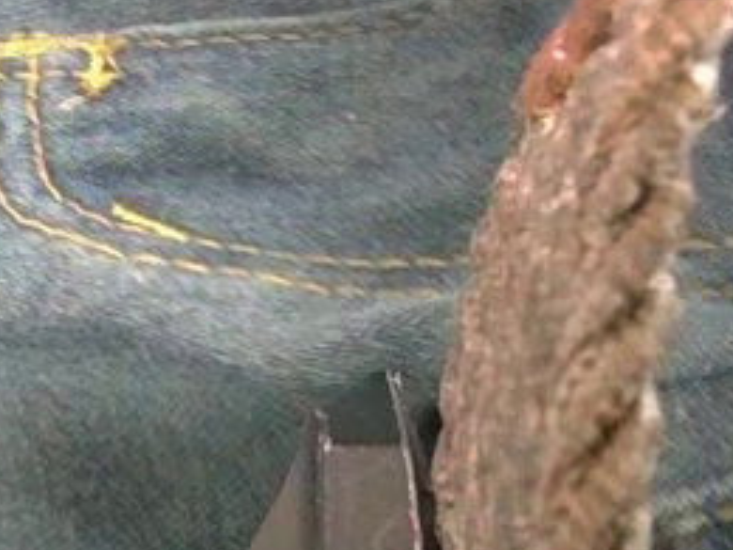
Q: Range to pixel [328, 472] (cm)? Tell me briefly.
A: Looks like 7.3 cm.
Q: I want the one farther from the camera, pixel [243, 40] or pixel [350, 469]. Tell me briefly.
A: Pixel [243, 40], it's more distant.
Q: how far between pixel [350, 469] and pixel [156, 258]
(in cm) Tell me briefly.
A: 4.7 cm or so.
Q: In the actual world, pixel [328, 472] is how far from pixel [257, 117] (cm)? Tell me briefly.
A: About 5.9 cm apart.
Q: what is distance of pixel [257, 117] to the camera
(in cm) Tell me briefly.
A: Roughly 12.2 cm from the viewpoint.
